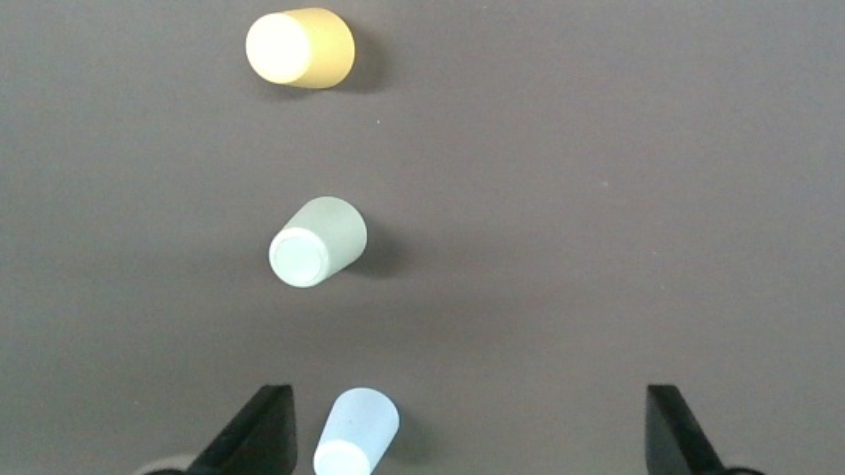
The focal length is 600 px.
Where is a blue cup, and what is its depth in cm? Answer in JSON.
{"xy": [356, 438], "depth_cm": 58.7}
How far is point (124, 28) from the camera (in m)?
0.581
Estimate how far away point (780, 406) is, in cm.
63.1
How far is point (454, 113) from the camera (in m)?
0.581
